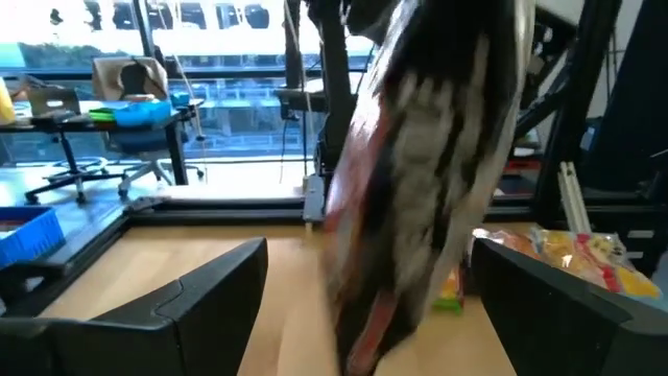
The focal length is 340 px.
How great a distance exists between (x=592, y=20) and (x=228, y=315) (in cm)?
60.6

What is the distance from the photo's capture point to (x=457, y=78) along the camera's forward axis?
0.254 ft

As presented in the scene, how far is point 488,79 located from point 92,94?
357.2 cm

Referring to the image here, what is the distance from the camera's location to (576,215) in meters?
0.522

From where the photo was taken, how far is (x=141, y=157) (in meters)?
2.876

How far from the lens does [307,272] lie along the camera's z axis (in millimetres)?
469

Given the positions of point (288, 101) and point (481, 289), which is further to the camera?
point (288, 101)

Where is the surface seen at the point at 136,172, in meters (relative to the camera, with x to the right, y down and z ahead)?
(-1.772, -0.167, 2.963)

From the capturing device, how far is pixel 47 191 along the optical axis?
2835 millimetres

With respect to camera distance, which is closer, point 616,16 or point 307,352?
point 307,352

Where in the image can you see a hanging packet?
(419, 166)

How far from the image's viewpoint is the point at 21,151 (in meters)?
3.237

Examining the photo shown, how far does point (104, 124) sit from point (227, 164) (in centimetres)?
162.4

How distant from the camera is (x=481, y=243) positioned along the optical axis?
102 millimetres

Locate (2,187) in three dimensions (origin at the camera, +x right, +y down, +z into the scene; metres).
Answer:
(-2.804, -0.036, 2.806)

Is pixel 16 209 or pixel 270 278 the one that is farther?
pixel 16 209

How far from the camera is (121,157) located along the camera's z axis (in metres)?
3.210

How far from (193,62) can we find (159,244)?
9.728ft
